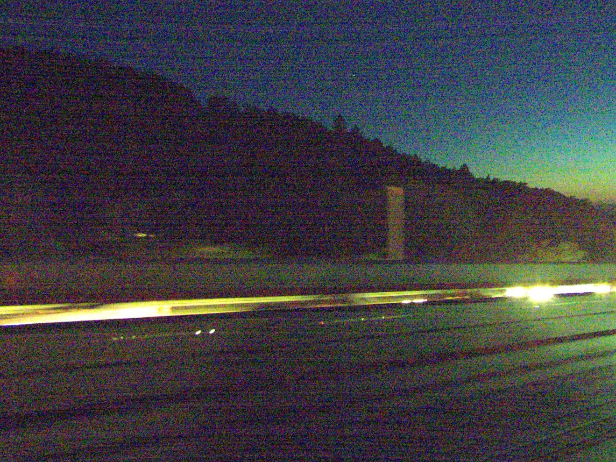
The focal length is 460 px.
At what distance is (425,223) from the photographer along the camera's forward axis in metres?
59.5

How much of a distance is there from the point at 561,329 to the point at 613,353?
1134 mm

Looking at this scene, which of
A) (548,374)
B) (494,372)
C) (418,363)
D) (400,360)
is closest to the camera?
(400,360)

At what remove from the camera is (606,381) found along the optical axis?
5.64 meters

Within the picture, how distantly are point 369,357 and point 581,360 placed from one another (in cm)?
274

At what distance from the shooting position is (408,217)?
2276 inches

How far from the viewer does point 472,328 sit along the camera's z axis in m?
3.66

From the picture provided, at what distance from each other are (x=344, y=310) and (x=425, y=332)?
31.6 inches

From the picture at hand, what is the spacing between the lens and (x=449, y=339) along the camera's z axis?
353 cm

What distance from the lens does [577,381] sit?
17.6 feet

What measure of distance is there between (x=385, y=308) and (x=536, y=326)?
181cm

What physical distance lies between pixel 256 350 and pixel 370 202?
60891mm

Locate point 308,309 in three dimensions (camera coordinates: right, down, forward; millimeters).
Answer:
(3, 481, 2898)

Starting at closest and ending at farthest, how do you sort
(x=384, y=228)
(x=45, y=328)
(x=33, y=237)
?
(x=45, y=328) → (x=384, y=228) → (x=33, y=237)

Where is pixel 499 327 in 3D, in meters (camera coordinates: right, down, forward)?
(1.58, 0.77, 3.89)

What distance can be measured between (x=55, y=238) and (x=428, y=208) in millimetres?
56566

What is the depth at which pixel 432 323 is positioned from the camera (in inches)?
135

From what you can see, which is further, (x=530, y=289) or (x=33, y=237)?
(x=33, y=237)

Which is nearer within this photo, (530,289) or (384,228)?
(530,289)

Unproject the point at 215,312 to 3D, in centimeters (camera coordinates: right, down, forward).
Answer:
(-65, 55, 315)

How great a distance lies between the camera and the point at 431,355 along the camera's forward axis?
3.43 metres

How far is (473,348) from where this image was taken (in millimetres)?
3691
